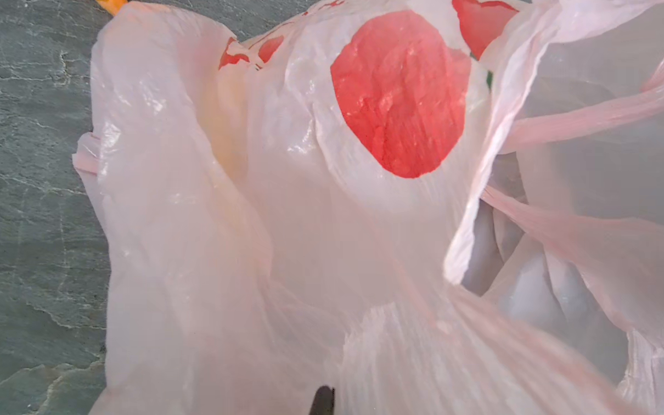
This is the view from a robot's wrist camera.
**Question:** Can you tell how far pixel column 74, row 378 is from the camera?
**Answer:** 17.8 centimetres

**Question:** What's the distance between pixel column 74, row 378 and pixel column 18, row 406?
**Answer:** 2.1 centimetres

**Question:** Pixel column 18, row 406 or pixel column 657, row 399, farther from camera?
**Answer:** pixel column 657, row 399

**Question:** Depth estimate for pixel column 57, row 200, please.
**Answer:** 19.8 centimetres

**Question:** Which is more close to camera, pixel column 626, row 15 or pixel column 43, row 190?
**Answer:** pixel column 626, row 15

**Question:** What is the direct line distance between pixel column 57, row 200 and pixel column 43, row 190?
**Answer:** 0.8 centimetres

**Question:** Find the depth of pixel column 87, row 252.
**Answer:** 19.5 centimetres

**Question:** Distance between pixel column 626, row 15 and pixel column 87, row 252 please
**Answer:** 24.8 centimetres

